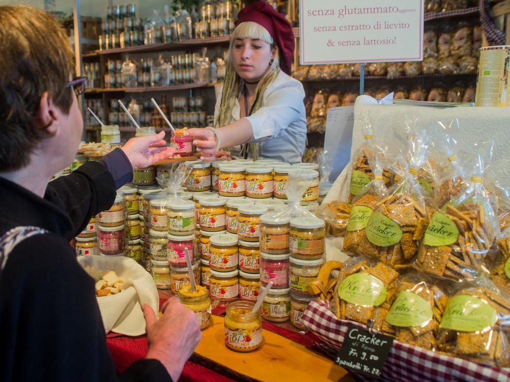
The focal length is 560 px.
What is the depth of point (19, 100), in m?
0.783
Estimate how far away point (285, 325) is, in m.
1.133
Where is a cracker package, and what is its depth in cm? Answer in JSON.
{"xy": [460, 230], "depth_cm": 93.3}
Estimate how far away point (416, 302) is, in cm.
90.8
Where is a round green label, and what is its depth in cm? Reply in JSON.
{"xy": [468, 314], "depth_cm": 86.6}
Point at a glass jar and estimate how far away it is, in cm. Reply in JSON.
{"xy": [243, 327], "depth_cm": 102.4}
